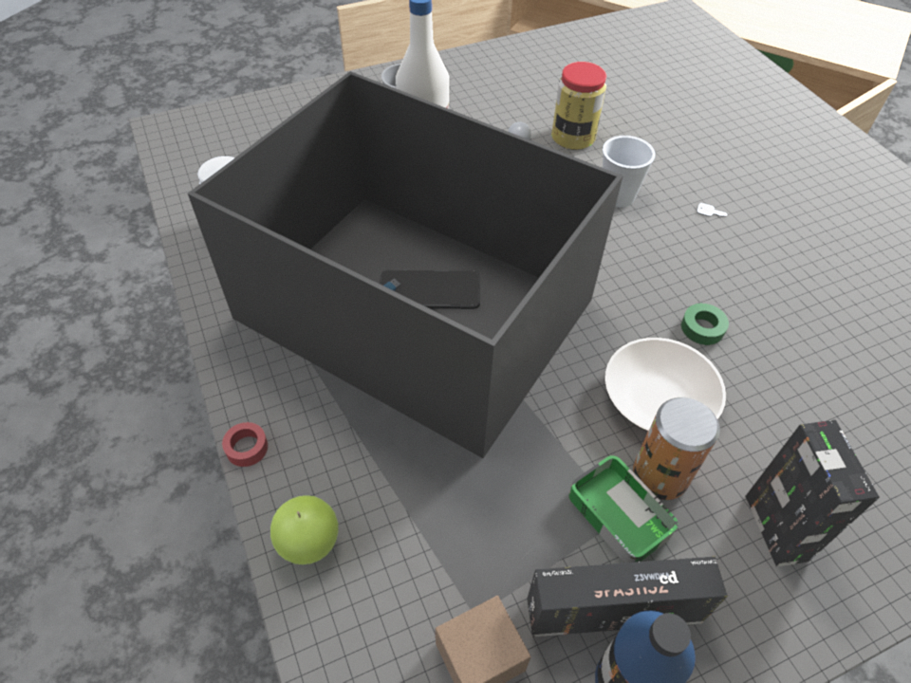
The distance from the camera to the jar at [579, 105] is 113.9 centimetres.
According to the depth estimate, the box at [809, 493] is 68.9 centimetres from the camera.
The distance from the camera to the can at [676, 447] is 72.3 centimetres.
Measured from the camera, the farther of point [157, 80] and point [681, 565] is point [157, 80].
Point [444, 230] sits 106.5 centimetres from the camera.
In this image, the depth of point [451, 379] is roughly 75.7 centimetres.
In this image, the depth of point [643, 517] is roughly 79.7 centimetres.
